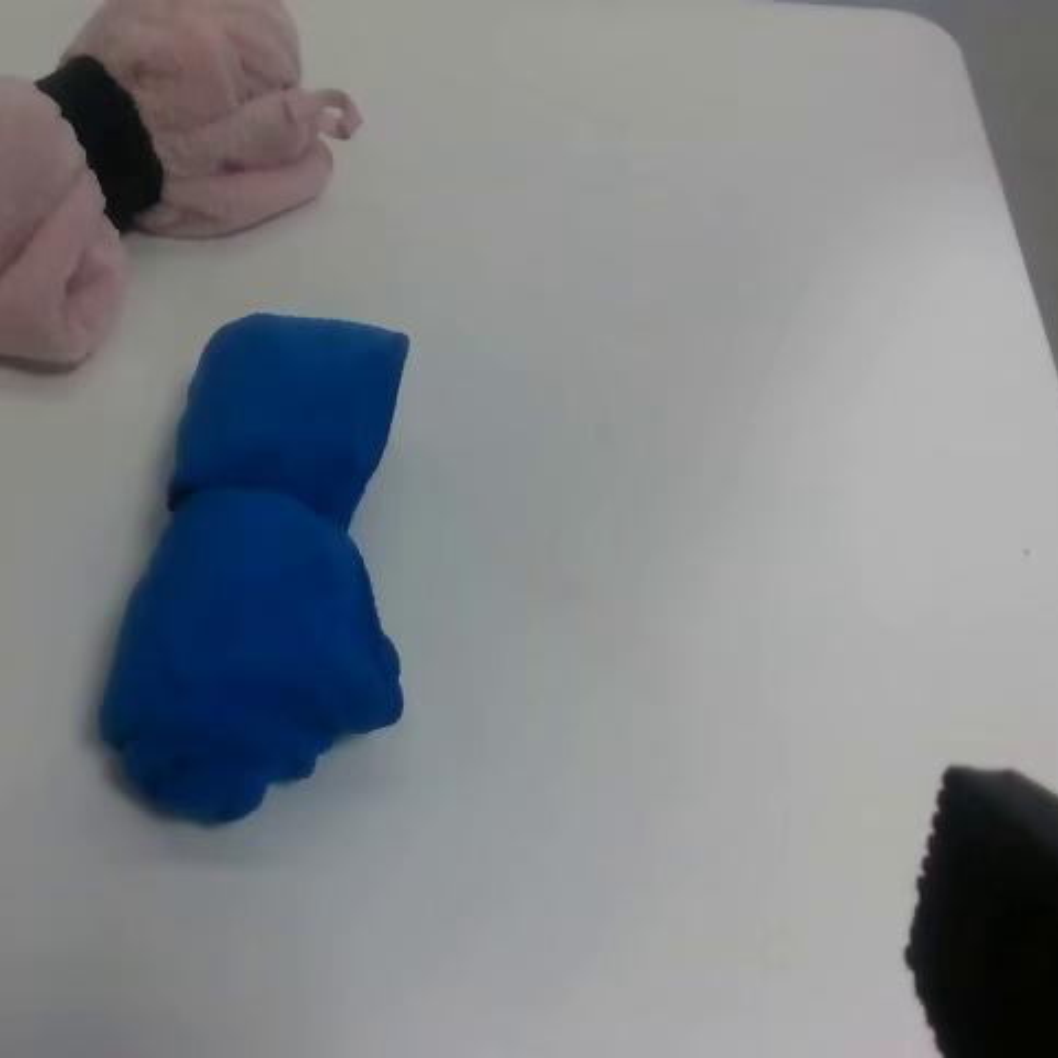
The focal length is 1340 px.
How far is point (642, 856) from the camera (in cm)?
38.3
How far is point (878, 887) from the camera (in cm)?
37.9
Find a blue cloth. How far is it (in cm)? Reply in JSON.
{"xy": [256, 660], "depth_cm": 36.4}
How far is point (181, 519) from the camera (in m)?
0.40
